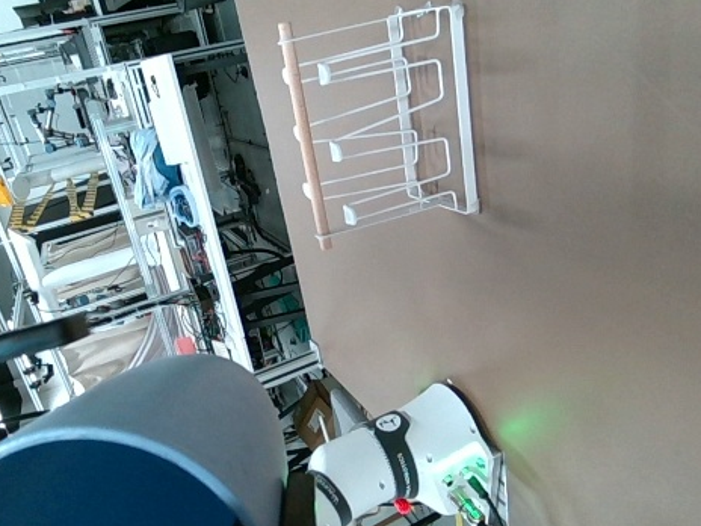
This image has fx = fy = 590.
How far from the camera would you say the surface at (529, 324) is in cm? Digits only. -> 69.6
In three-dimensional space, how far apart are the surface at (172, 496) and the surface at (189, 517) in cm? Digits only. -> 0.9
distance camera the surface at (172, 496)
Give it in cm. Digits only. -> 19.3
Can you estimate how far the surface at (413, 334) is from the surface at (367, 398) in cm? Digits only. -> 37.1
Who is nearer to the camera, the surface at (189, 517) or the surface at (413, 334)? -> surface at (189, 517)
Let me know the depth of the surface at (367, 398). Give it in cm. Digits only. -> 130.7
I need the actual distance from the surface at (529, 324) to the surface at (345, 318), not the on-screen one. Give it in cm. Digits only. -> 63.4
